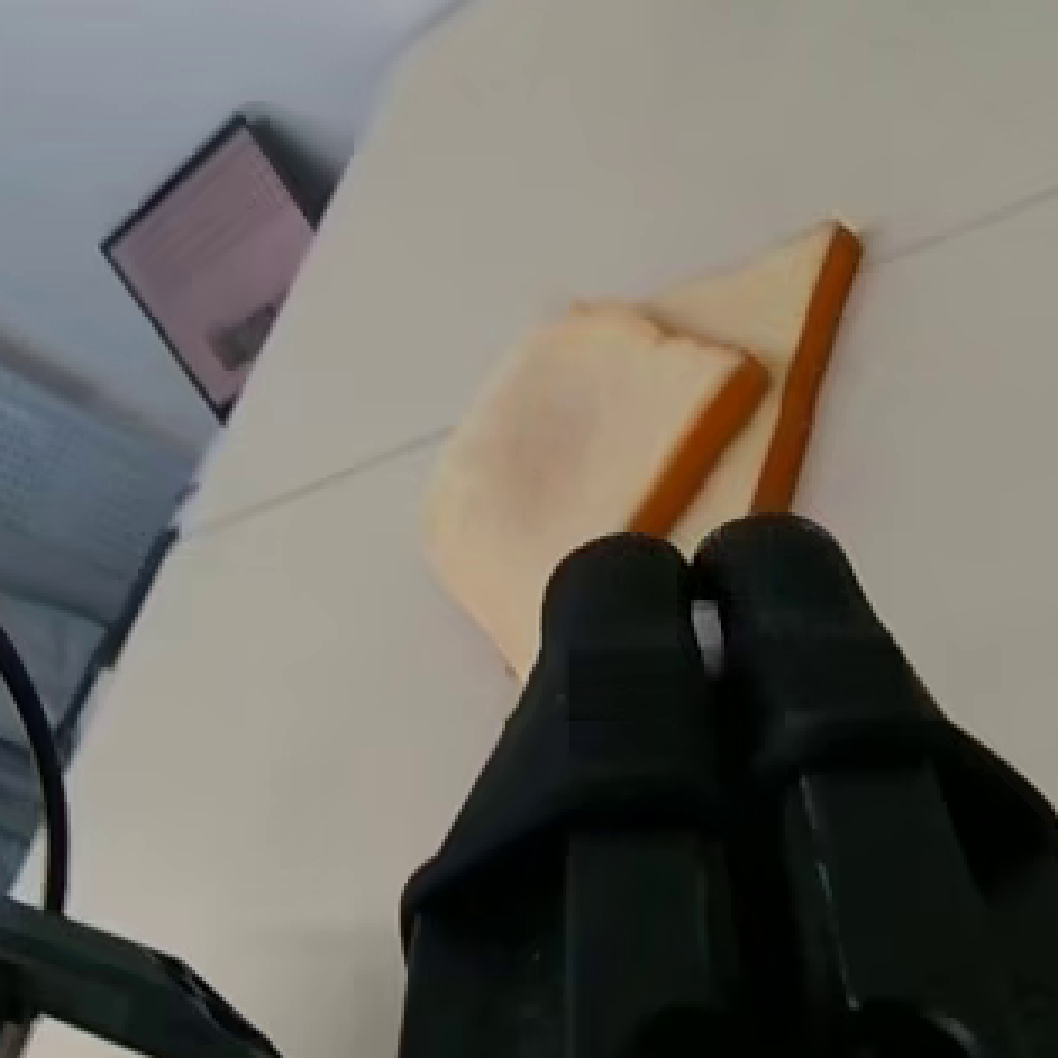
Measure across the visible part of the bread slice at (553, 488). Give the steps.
True span ≈ 10.1 cm
Edge pixels: (466, 605), (668, 336)
Span in the image = √((668 - 466)² + (605 - 336)²) = 336 px
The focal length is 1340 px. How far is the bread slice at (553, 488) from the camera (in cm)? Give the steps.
Distance from the camera = focal length × true span / span in the image = 1340 × 10.1 / 336 = 40.3 cm
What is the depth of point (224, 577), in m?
0.662
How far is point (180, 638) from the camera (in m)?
0.669
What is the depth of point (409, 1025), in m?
0.062
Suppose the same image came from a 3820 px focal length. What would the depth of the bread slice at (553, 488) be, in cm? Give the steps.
Distance from the camera = focal length × true span / span in the image = 3820 × 10.1 / 336 = 114.8 cm
